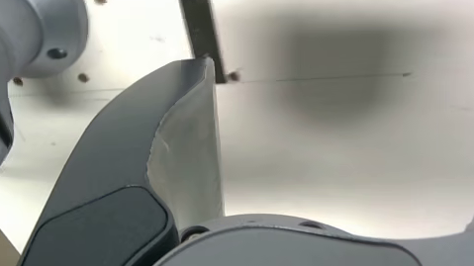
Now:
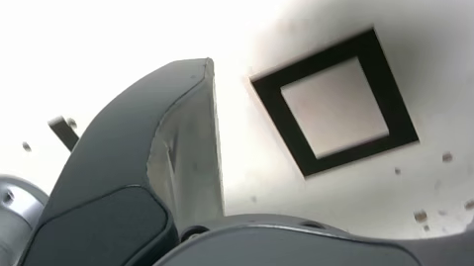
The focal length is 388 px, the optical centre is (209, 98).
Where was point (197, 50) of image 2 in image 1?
out of view
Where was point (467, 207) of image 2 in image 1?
out of view
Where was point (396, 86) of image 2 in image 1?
out of view
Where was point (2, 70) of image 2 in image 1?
out of view
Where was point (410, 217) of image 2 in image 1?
out of view
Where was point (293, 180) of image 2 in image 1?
out of view
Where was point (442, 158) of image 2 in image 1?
out of view
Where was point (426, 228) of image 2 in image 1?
out of view
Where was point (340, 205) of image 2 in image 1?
out of view
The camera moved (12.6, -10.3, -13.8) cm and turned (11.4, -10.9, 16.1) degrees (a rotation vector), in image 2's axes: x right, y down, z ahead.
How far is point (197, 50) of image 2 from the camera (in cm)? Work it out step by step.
Same point in image 1: out of view, so can't triangulate
Depth by eye ≈ 29.9 cm
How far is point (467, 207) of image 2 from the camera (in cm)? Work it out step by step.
Same point in image 1: out of view, so can't triangulate
Depth by eye ≈ 32.4 cm
